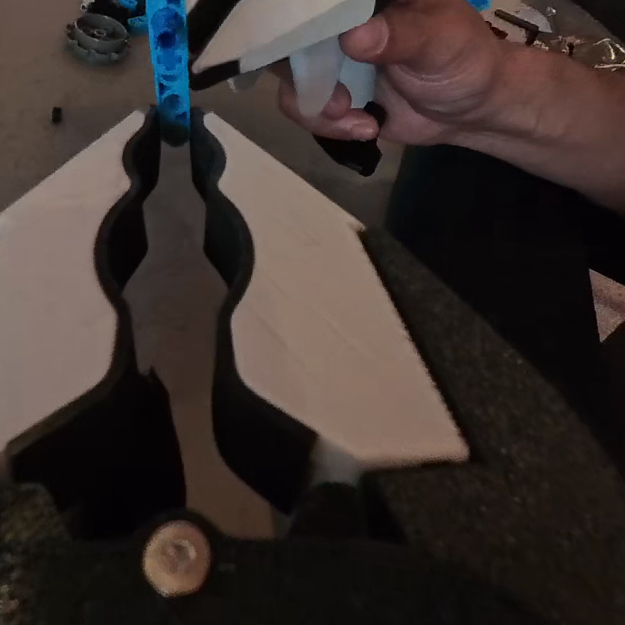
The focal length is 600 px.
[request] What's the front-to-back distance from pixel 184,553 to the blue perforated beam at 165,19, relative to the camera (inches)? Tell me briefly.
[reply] The blue perforated beam at 165,19 is farther by 2.1in.
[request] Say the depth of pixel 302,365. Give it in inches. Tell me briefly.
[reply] I'd estimate 3.1in.
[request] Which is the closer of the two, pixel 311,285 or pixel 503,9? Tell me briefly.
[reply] Pixel 311,285 is nearer.
